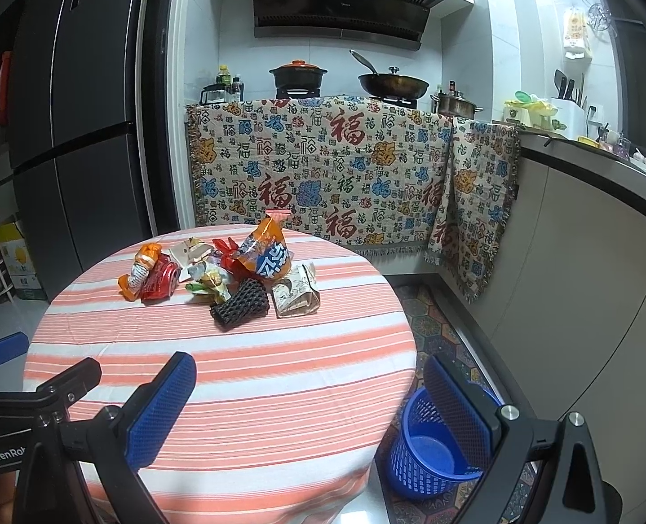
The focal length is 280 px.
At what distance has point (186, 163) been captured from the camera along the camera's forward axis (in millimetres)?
858

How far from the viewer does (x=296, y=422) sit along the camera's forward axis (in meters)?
0.251

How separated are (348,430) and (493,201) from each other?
2.653 ft

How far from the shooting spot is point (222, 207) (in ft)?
3.134

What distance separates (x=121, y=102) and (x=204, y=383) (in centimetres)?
106.8

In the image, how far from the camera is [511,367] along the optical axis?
673mm

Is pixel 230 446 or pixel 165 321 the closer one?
pixel 230 446

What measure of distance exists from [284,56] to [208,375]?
5.740ft

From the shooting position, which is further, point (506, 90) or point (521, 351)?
point (506, 90)

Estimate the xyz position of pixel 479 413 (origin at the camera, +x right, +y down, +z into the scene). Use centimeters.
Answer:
(5.0, 4.7, 6.7)

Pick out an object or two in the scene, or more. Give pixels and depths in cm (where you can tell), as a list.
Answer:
- patterned mat (430, 320): 105.6 cm
- foam net (239, 304)
- patterned cloth (327, 176): 93.7 cm
- snack bag (268, 253)
- blue mesh bin (433, 450)
- counter (592, 248)

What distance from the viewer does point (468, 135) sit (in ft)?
2.626

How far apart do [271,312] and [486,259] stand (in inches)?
29.16

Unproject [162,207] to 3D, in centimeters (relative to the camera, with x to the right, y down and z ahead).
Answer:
(-58.4, -20.5, 87.4)

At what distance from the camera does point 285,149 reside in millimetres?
876

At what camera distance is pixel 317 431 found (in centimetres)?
24.4

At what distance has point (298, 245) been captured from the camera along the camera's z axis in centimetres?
57.5

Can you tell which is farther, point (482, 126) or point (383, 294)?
point (482, 126)
